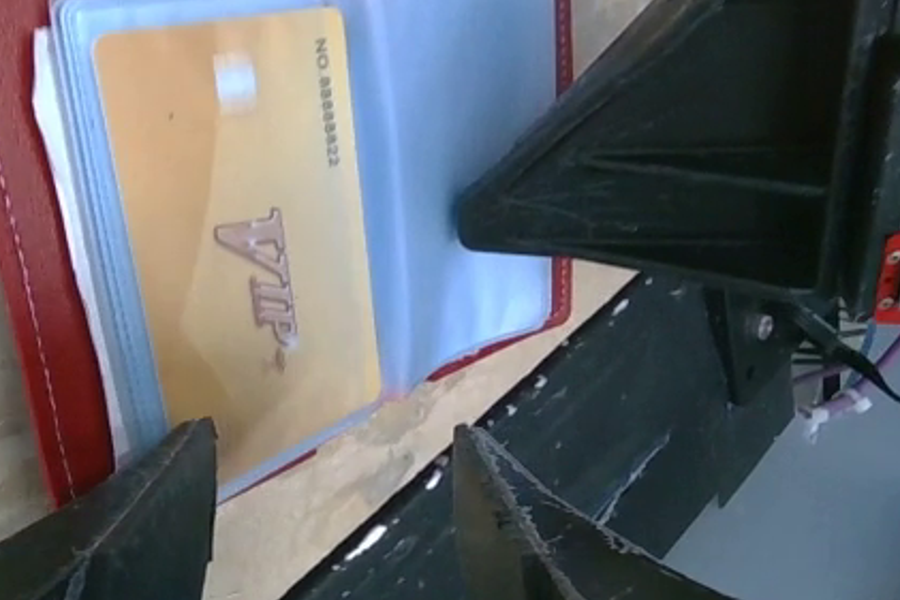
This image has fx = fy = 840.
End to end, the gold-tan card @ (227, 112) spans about 9 cm.
